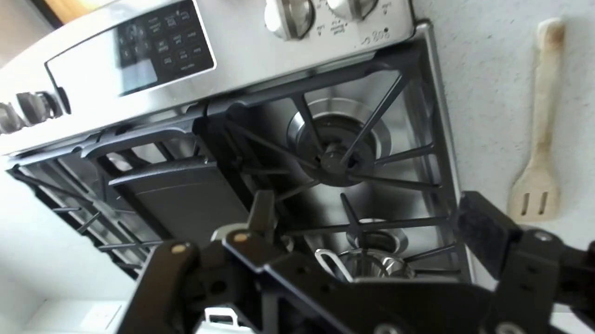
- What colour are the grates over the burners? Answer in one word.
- Black
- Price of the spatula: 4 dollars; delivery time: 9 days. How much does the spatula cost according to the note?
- 4 dollars
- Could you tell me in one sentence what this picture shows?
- A wrist camera looks down at a stainless steel gas stove with black grates and a control panel, with a wooden slotted utensil on the pale counter beside it and dark gripper parts in the foreground.
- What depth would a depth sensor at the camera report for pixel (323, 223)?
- 0.601 meters
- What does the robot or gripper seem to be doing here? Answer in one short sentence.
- It seems to be reaching over the stove, perhaps to handle something on the cooktop.
